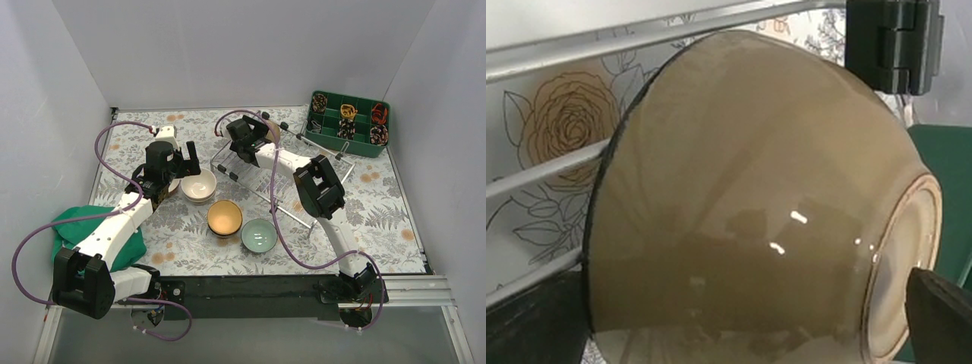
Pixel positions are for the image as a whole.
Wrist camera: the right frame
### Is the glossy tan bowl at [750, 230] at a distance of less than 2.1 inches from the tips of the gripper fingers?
Yes

